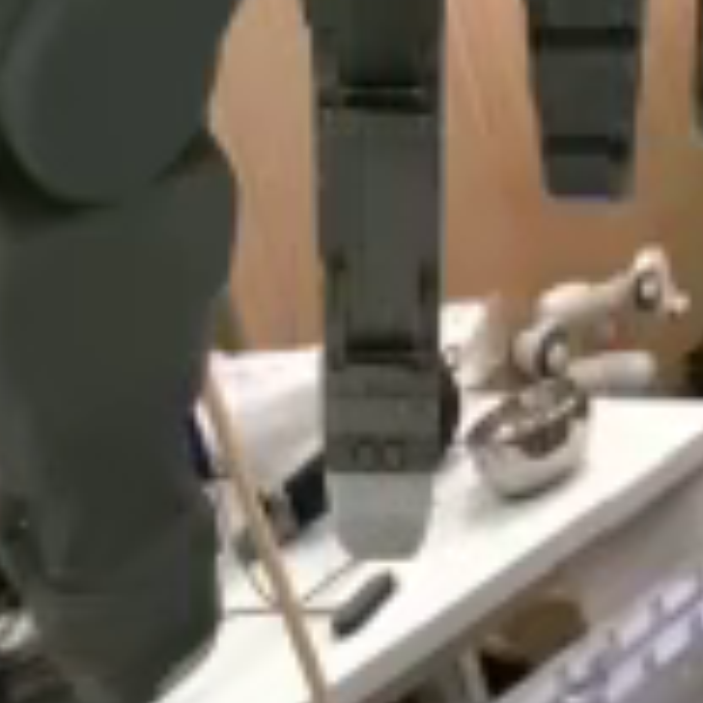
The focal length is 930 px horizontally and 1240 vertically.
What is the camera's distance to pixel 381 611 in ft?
2.33

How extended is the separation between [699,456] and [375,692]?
12.03 inches

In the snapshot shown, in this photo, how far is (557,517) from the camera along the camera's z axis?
2.337 ft

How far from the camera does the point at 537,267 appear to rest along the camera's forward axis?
2.87 metres

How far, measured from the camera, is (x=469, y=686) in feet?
3.81

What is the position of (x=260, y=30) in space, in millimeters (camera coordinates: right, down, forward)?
(-229, -637, 2591)

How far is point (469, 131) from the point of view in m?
2.81

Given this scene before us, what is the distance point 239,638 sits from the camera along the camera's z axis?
79.5cm

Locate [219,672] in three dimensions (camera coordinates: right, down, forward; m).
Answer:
(-0.103, 0.192, 0.747)

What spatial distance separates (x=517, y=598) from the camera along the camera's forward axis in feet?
2.23

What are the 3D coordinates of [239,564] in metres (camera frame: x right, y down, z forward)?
(-0.116, 0.172, 1.012)

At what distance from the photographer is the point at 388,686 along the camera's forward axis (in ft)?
2.12

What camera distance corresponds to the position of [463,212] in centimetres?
277.6
